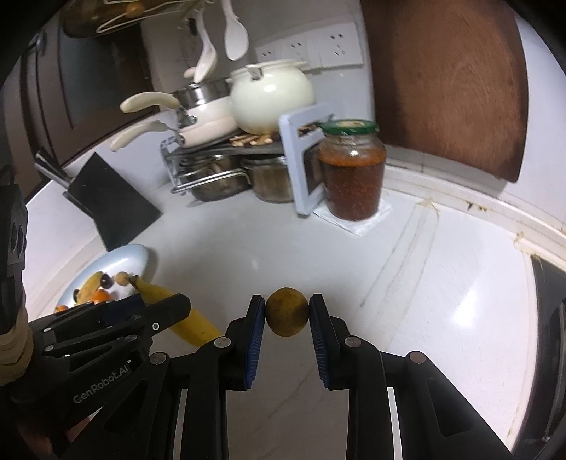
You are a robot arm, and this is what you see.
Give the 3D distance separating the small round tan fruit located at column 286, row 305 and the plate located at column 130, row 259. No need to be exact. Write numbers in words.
thirty-nine centimetres

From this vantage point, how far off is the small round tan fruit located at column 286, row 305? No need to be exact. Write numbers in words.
eleven centimetres

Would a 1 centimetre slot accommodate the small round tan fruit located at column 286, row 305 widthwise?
no

